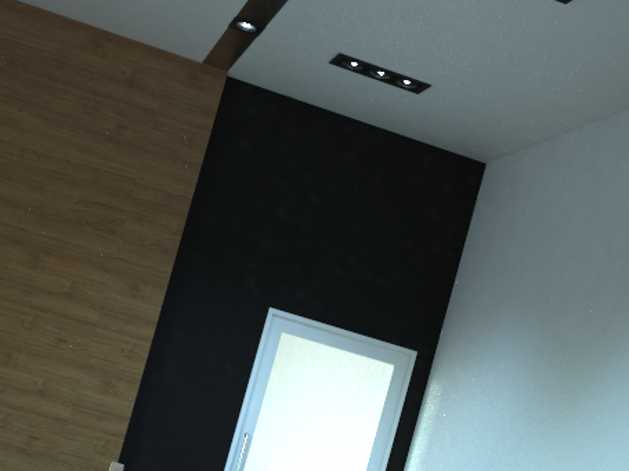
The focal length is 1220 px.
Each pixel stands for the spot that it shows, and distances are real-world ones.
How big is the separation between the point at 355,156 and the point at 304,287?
1.07 metres

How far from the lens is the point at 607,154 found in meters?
7.67

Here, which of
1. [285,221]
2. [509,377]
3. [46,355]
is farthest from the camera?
[285,221]

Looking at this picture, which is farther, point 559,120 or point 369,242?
point 369,242

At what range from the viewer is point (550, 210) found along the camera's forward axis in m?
8.20

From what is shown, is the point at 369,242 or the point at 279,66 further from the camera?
the point at 369,242

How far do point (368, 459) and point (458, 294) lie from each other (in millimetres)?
1414

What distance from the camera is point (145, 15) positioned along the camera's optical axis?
8.30m

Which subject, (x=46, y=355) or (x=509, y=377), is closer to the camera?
(x=509, y=377)

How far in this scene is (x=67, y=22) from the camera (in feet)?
28.8

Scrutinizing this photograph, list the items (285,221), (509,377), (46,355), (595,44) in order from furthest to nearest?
(285,221) → (46,355) → (509,377) → (595,44)

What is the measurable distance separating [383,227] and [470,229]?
687 millimetres

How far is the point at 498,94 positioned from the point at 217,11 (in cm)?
185

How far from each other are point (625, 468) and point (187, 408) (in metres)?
3.60

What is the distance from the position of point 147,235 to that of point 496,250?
2.50 meters

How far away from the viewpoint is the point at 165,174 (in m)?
8.86

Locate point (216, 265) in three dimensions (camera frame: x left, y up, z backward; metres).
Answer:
(0.72, -0.22, -9.00)

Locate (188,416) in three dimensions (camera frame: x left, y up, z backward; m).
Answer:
(0.92, -1.32, -8.83)

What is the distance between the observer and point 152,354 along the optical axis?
8.81 metres

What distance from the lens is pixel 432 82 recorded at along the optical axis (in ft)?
26.5

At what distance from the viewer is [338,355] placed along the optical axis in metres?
9.20

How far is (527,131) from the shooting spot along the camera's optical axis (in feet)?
28.2

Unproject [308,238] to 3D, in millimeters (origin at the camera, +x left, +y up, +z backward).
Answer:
(43, -25, -9203)
